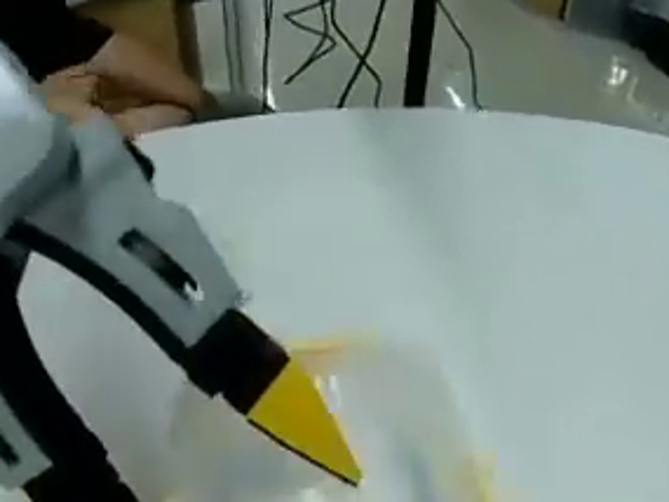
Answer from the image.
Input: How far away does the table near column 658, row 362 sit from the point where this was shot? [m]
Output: approx. 0.287 metres
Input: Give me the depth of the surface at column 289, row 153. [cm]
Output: approx. 44.4 centimetres
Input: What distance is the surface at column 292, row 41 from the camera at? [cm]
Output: approx. 261.8 centimetres
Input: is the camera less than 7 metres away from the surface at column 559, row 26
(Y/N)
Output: Y
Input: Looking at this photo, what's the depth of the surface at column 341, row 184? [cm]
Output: approx. 41.0 centimetres
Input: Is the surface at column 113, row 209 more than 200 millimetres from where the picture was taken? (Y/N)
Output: N
